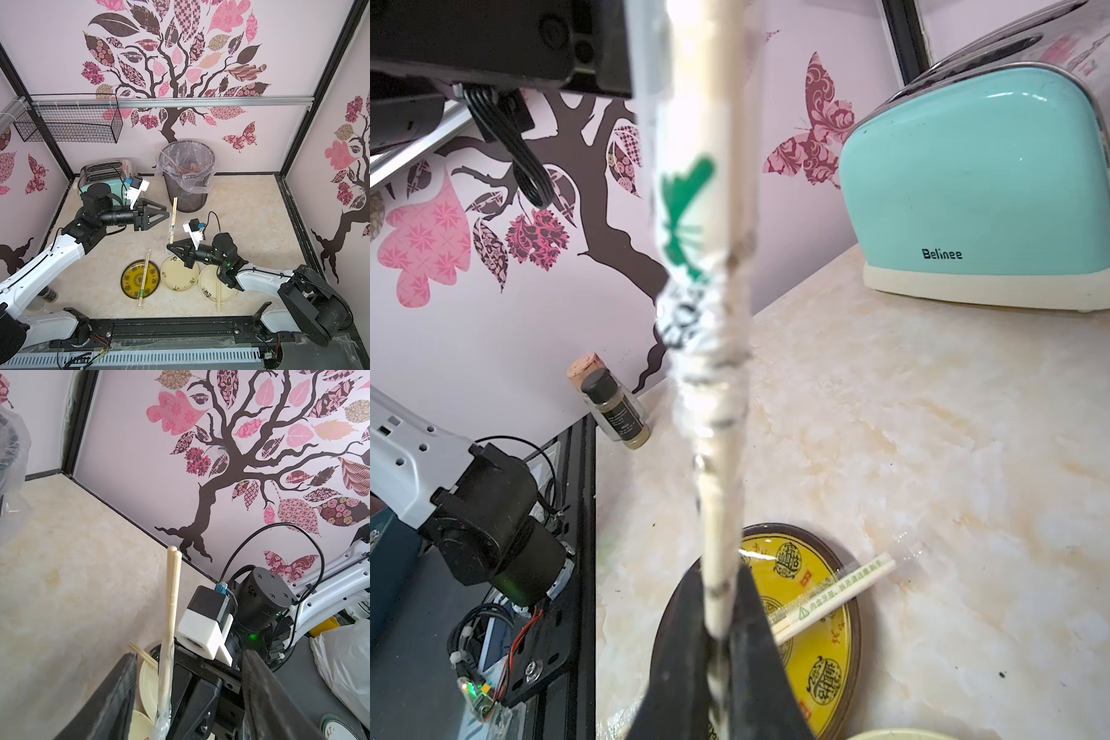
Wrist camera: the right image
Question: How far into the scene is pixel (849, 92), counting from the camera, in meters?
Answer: About 0.663 m.

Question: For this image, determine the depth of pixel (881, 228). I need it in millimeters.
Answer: About 468 mm.

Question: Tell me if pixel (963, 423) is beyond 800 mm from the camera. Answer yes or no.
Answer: No.

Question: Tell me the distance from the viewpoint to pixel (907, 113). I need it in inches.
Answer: About 14.7 in.

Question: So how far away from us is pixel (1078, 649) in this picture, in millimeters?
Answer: About 217 mm.

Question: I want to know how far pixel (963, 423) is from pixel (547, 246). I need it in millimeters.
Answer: About 577 mm.

